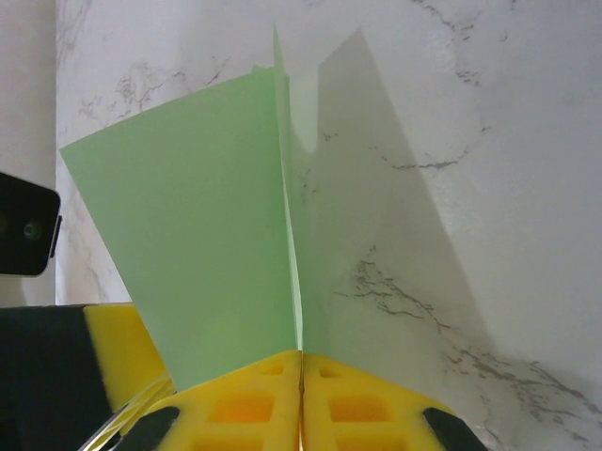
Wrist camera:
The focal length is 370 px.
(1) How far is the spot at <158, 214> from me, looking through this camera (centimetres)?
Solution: The spot at <158, 214> has a depth from the camera of 10.9 centimetres.
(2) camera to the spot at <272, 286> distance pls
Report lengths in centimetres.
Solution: The spot at <272, 286> sits 11.4 centimetres from the camera.
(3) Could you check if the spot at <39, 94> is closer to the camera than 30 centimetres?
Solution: Nope
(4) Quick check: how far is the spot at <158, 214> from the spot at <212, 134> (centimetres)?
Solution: Measured point to point, the spot at <158, 214> and the spot at <212, 134> are 2.9 centimetres apart.
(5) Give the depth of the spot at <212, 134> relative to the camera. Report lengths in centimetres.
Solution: Seen from the camera, the spot at <212, 134> lies at a depth of 11.1 centimetres.
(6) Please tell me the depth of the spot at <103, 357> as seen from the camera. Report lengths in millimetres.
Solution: From where the picture was taken, the spot at <103, 357> is about 118 millimetres away.
